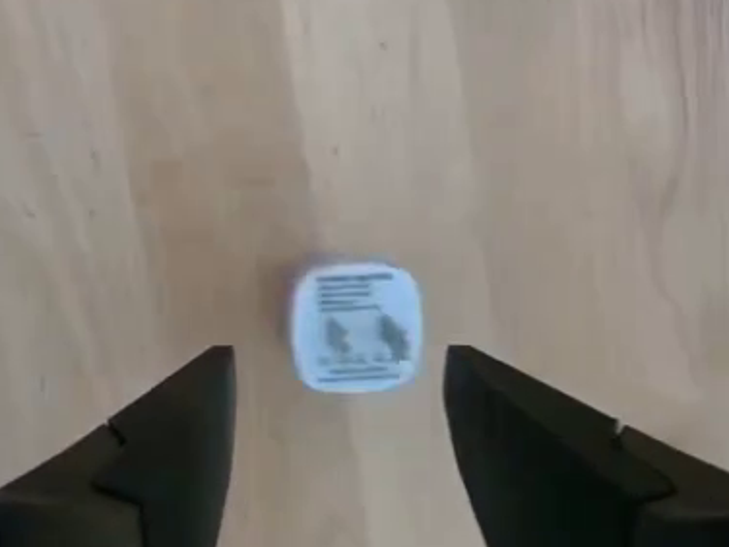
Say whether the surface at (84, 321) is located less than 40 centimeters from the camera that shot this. yes
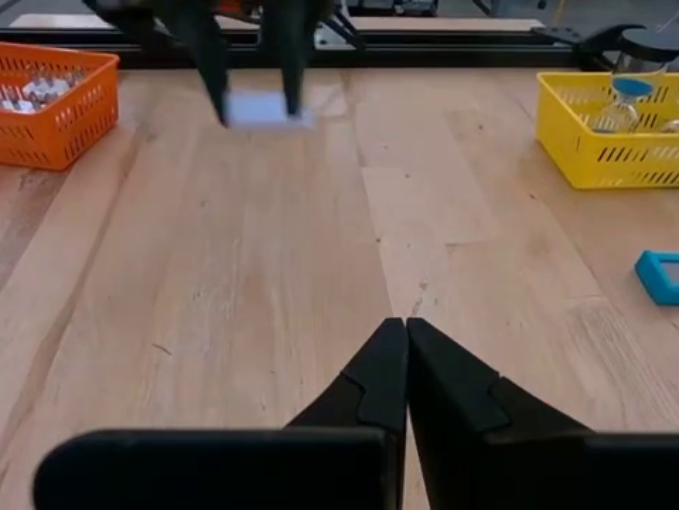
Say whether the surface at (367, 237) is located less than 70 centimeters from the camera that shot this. yes
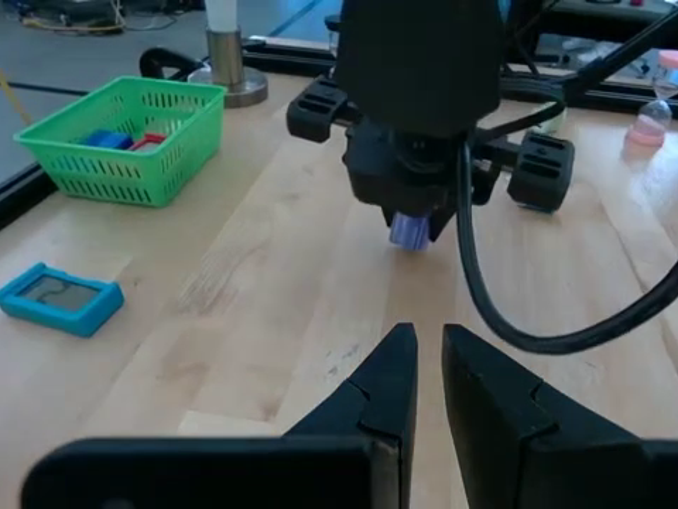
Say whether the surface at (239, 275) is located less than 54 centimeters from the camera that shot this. yes
